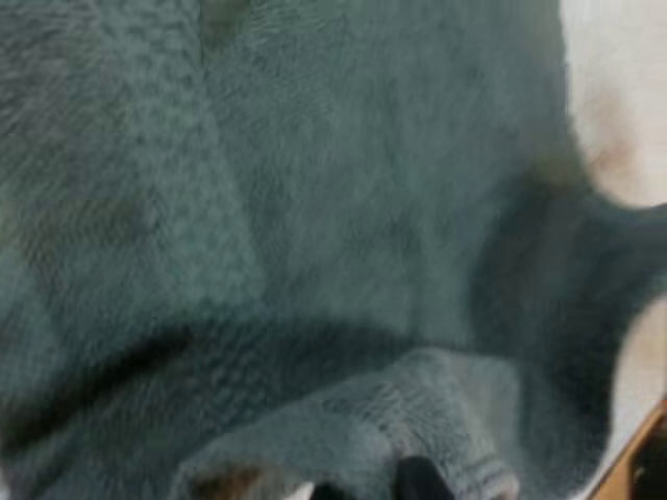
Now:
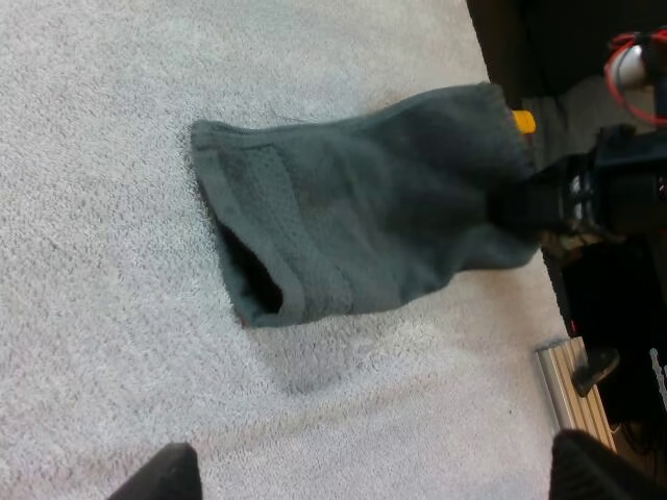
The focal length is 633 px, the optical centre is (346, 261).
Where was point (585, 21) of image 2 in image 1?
out of view
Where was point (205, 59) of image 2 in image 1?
out of view
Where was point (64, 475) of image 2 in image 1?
out of view
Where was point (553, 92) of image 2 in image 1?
out of view
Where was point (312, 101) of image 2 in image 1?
out of view
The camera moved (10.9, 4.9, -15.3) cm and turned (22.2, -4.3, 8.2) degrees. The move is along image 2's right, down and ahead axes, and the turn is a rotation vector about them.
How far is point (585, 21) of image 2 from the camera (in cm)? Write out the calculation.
In image 1: out of view, so can't triangulate
Depth ~ 110.9 cm
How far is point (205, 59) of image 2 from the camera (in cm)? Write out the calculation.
In image 1: out of view, so can't triangulate
Depth ~ 37.5 cm
